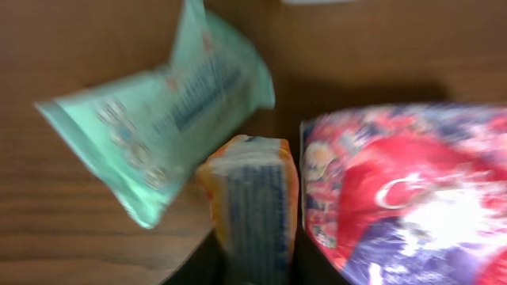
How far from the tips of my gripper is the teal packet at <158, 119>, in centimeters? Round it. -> 8 centimeters
